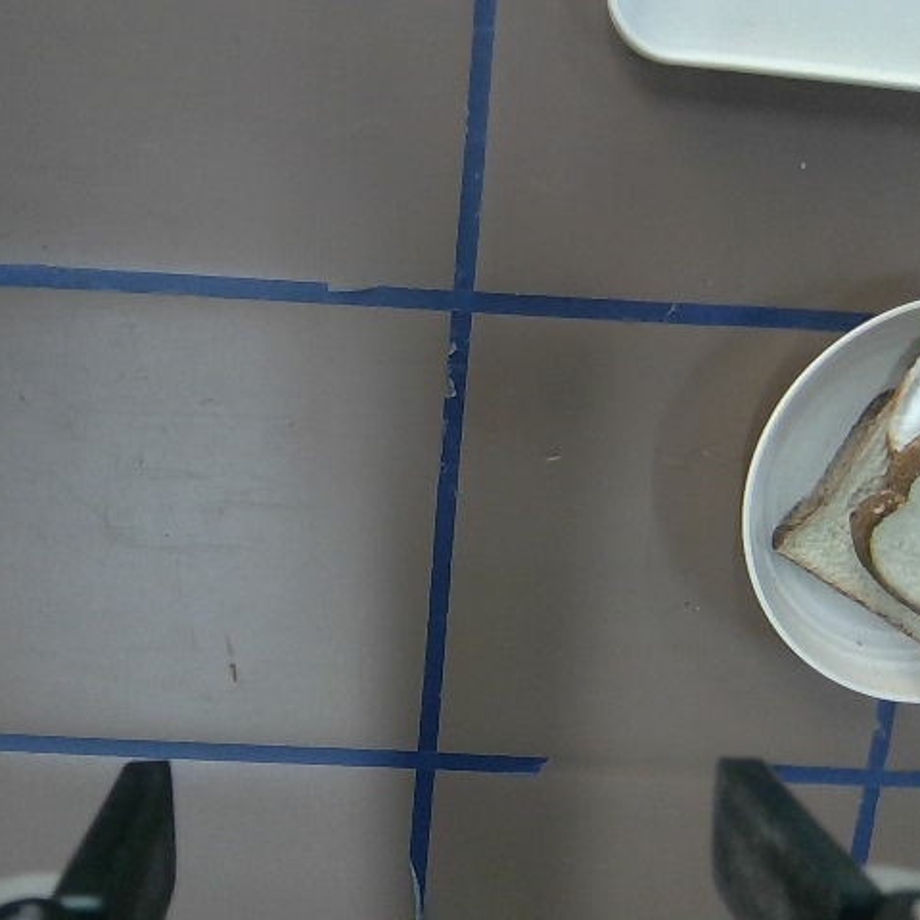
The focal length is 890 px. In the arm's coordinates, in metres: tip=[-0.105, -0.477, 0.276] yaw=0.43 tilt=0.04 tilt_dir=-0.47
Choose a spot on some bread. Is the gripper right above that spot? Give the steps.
Bread: at (815, 531)
Going straight down, the gripper lands at: (382, 498)
Offset right in the image ≈ 0.210 m
Offset up in the image ≈ -0.019 m
Image right, in the arm's axes = (cos(yaw), sin(yaw)) = (cos(0.43), sin(0.43)) = (0.909, 0.417)
Image up, in the arm's axes = (-sin(yaw), cos(yaw)) = (-0.417, 0.909)
Move = offset right × image right + offset up × image up = 0.210 × (0.909, 0.417) + (-0.019) × (-0.417, 0.909) = (0.199, 0.070) m
Target = tip + move = (-0.105, -0.477) + (0.199, 0.070) = (0.094, -0.407) m
Length of the move = √(0.199² + 0.070²) = 0.211 m
Lined up (within 0.02 m)? 0.211 ≥ 0.02, so no
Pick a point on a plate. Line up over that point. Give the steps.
Plate: at (842, 641)
Going straight down, the gripper lands at: (382, 498)
Offset right in the image ≈ 0.233 m
Offset up in the image ≈ -0.080 m
Image right, in the arm's axes = (cos(yaw), sin(yaw)) = (cos(0.43), sin(0.43)) = (0.909, 0.417)
Image up, in the arm's axes = (-sin(yaw), cos(yaw)) = (-0.417, 0.909)
Move = offset right × image right + offset up × image up = 0.233 × (0.909, 0.417) + (-0.080) × (-0.417, 0.909) = (0.245, 0.024) m
Target = tip + move = (-0.105, -0.477) + (0.245, 0.024) = (0.140, -0.453) m
Length of the move = √(0.245² + 0.024²) = 0.246 m
Lined up before moving (within 0.02 m)? 0.246 ≥ 0.02, so no
